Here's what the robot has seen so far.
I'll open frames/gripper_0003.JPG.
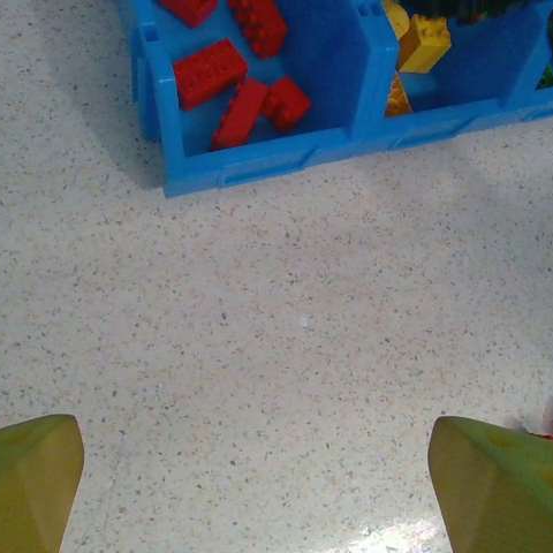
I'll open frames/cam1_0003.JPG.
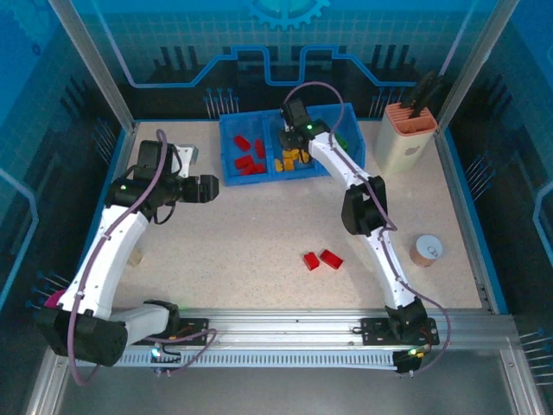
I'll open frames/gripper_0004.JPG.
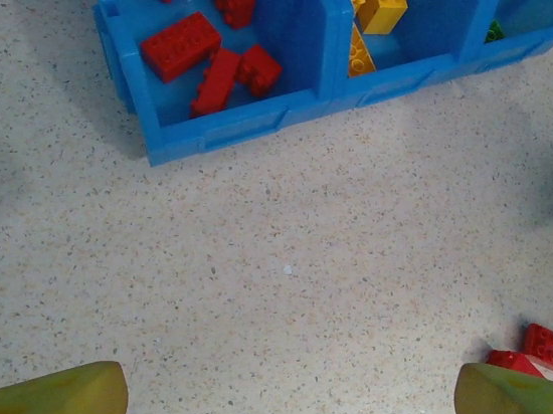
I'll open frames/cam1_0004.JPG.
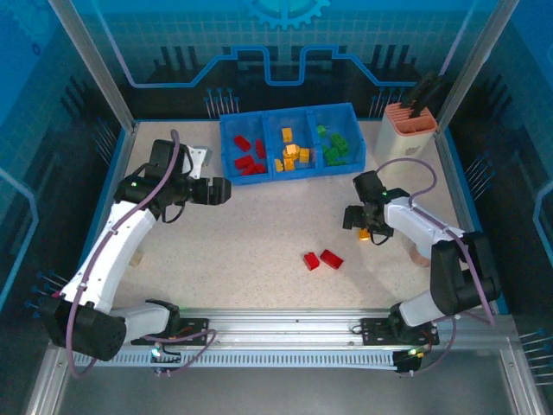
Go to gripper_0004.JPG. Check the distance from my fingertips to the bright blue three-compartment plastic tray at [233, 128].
Around 249 mm to the bright blue three-compartment plastic tray at [233, 128].

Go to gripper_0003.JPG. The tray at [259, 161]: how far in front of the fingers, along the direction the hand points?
256 mm ahead.

